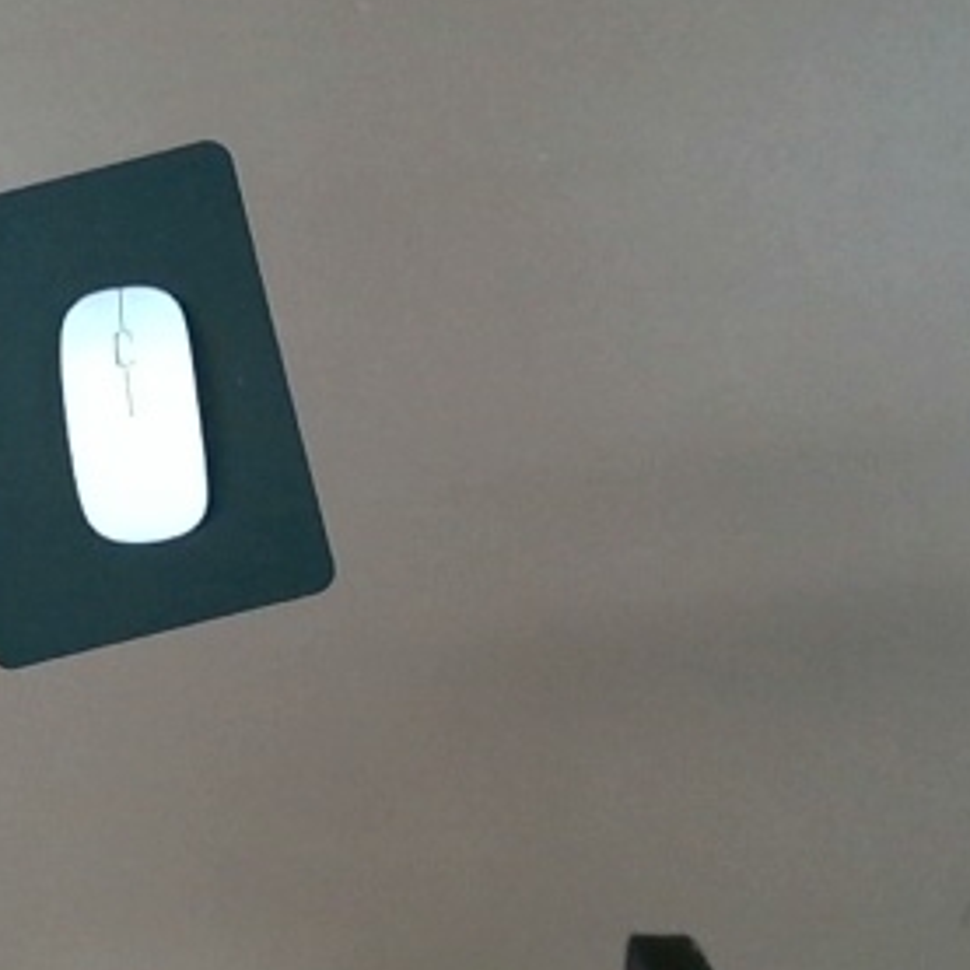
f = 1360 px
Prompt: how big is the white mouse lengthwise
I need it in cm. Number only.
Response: 11.3

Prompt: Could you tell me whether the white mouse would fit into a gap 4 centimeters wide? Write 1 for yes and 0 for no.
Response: 0

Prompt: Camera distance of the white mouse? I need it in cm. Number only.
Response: 59.4

